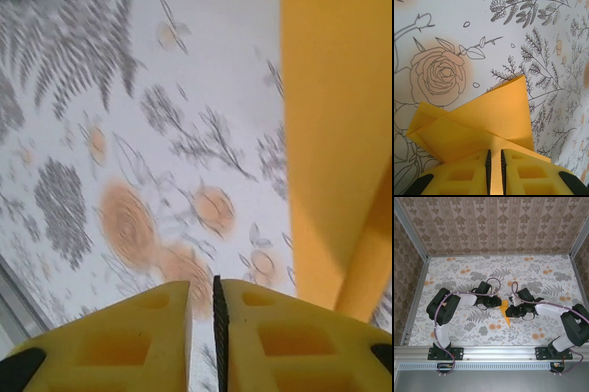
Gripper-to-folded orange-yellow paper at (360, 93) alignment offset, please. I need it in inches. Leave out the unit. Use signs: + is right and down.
1.6, -1.4
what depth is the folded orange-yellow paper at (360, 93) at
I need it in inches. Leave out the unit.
4.2
